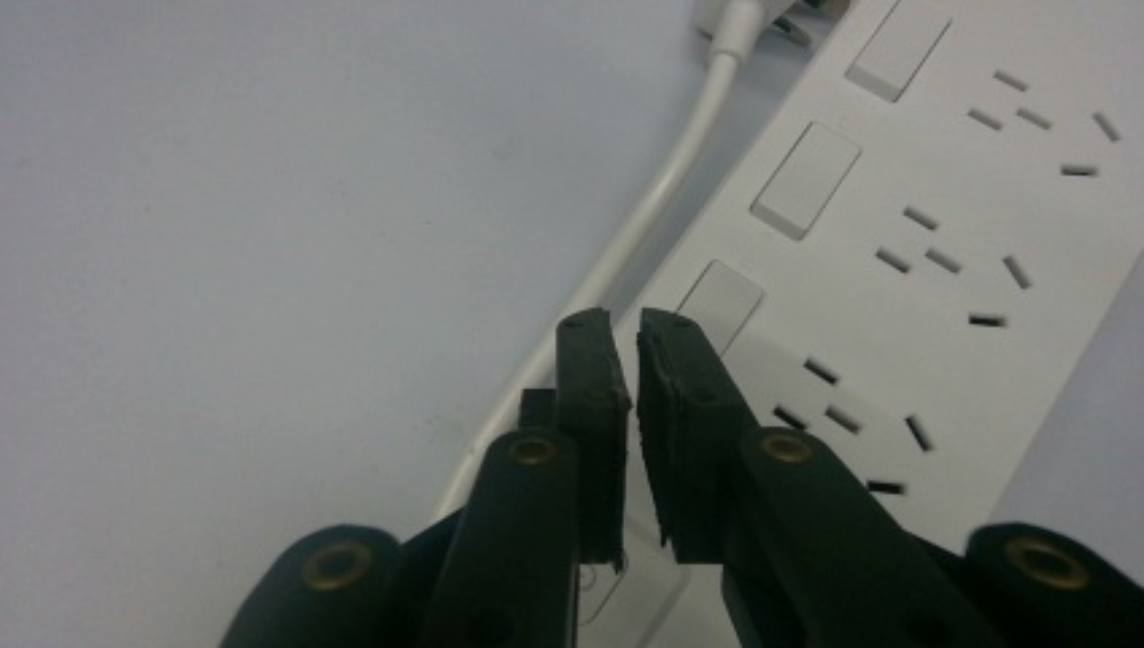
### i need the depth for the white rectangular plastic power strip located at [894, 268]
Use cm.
Around 13 centimetres.

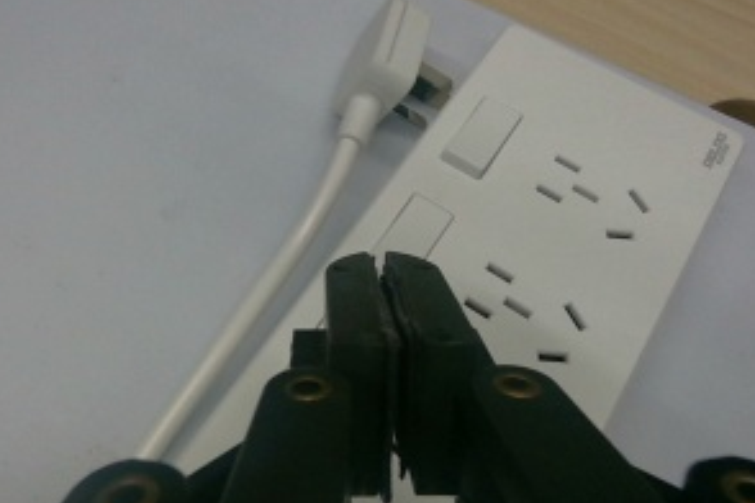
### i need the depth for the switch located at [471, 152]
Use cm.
Around 17 centimetres.

